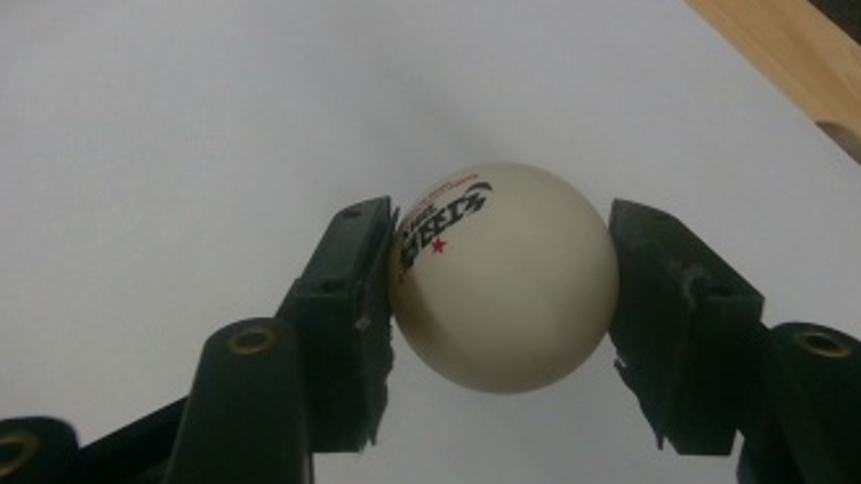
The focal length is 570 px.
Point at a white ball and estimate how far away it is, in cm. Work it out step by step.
Position in the image: (500, 277)
Edge pixels: (391, 278), (617, 278)
Size in the image = 617 - 391 = 226 px
True size ~ 3.7 cm
Distance from the camera = focal length * true size / size in the image = 570 * 3.7 / 226 = 9.3 cm
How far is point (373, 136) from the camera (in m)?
0.286
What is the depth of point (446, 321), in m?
0.088
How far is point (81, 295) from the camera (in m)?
0.243
